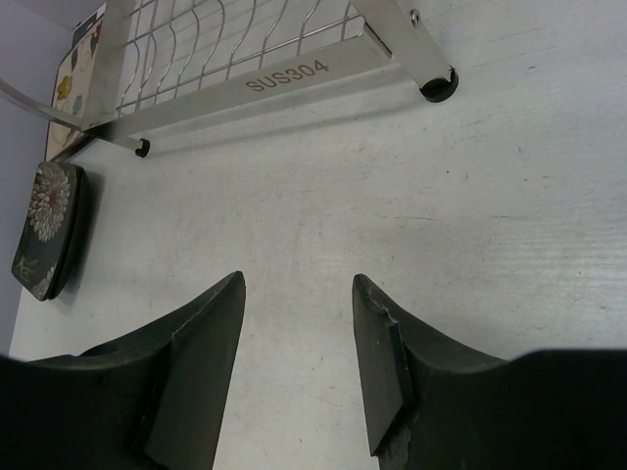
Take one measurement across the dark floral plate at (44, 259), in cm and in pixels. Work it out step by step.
Real span ≈ 19.4 cm
Edges: (35, 297), (69, 164)
Span in pixels = sqrt((69 - 35)^2 + (297 - 164)^2) = 137 px
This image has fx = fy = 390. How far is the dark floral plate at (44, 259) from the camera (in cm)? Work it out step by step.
Depth = focal length * real span / span in pixels = 390 * 19.4 / 137 = 55.2 cm
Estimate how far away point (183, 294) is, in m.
0.379
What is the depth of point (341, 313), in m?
0.262
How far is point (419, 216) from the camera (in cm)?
23.8
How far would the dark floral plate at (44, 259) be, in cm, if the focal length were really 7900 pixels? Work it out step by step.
Depth = focal length * real span / span in pixels = 7900 * 19.4 / 137 = 1118.7 cm
